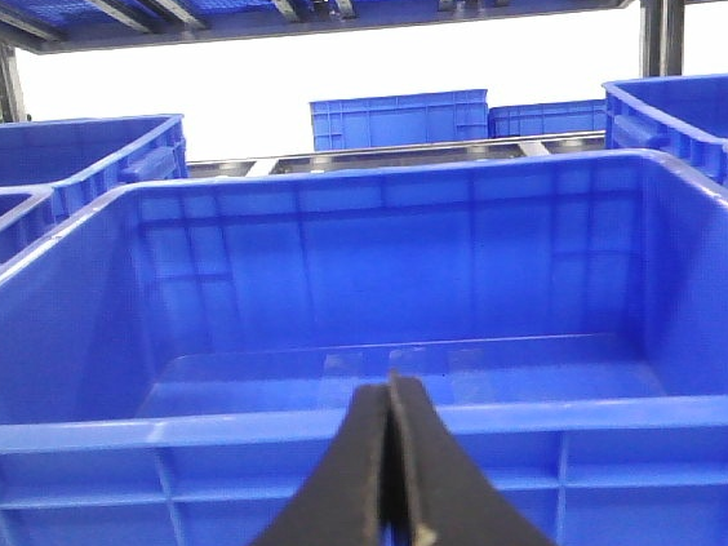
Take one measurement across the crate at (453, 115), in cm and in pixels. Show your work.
Actual size ≈ 42.0 cm
Edge pixels: (313, 127), (487, 113)
Size in pixels = √((487 - 313)² + (127 - 113)²) = 175 px
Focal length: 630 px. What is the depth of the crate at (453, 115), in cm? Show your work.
Depth = focal length · actual size / size in pixels = 630 · 42.0 / 175 = 151.2 cm
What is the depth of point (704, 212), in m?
0.40
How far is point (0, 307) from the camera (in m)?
0.34
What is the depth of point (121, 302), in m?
0.48
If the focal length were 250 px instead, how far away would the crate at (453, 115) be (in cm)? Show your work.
Depth = focal length · actual size / size in pixels = 250 · 42.0 / 175 = 60.0 cm
